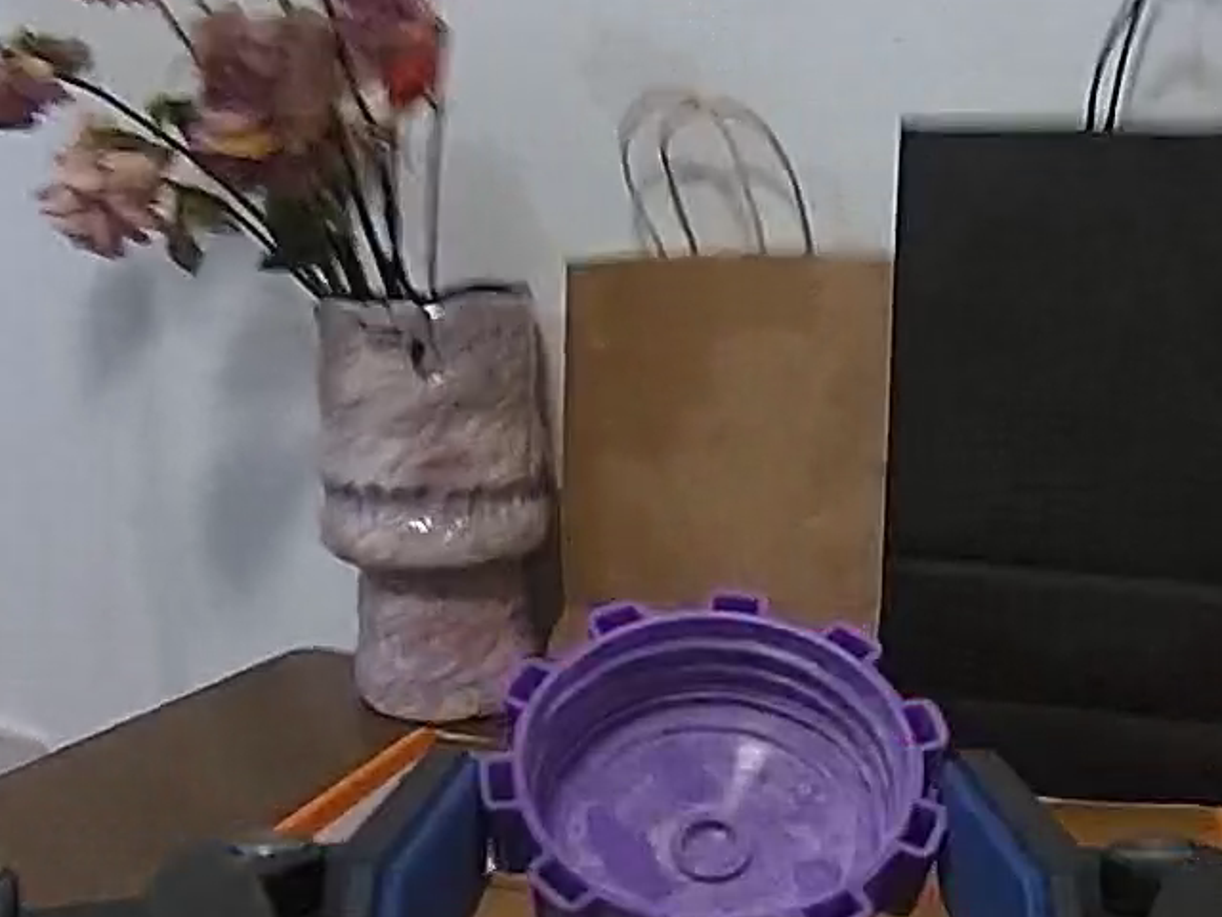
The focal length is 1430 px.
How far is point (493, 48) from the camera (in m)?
0.819
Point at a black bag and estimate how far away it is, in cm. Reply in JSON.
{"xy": [1171, 358], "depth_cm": 58.3}
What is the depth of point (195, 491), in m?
0.984
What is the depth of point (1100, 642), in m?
0.612
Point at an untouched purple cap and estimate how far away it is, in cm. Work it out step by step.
Location: (715, 799)
Opposite edges: (509, 727), (924, 876)
Size in pixels = √((924 - 509)² + (876 - 727)²) = 441 px
Actual size ≈ 4.5 cm
Distance from the camera = focal length × actual size / size in pixels = 1430 × 4.5 / 441 = 14.6 cm
